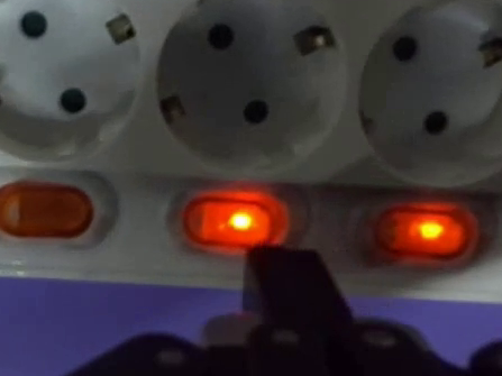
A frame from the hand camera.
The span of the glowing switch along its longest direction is 2.3 cm.
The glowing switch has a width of 1.3 cm.
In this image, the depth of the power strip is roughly 17.6 cm.
